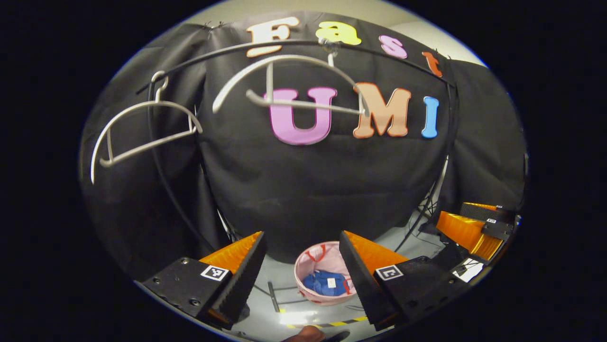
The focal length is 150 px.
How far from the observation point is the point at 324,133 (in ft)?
2.101

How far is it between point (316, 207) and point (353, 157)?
13.59 inches

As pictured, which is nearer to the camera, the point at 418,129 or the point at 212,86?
the point at 212,86

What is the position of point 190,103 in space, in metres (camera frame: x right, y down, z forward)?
(-0.483, -0.344, 0.445)

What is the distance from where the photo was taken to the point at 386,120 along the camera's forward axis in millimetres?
601

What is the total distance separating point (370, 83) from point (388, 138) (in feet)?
1.055

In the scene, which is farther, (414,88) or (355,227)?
(355,227)

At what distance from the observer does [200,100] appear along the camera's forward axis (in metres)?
0.490

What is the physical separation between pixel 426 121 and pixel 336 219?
83.8 centimetres

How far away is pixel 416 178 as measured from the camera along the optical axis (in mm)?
746

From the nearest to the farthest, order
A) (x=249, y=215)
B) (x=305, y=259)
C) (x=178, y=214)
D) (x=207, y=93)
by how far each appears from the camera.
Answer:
(x=178, y=214) → (x=207, y=93) → (x=305, y=259) → (x=249, y=215)

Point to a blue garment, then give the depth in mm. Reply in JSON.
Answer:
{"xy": [325, 283], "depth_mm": 618}

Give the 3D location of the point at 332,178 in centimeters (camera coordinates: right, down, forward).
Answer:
(13.7, 2.2, 71.5)

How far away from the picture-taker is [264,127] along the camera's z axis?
23.73 inches

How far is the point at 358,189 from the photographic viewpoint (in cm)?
74.7

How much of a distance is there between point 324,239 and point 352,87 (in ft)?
3.148

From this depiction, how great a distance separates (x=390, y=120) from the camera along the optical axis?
60.4cm

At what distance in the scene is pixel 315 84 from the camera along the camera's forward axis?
53.4cm

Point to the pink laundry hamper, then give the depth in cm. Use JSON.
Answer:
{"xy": [303, 266], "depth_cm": 62.0}
